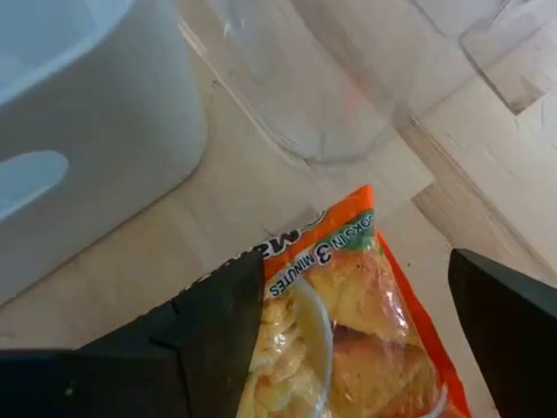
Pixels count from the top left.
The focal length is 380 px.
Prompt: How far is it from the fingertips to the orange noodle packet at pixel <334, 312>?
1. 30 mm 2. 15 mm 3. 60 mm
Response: 2

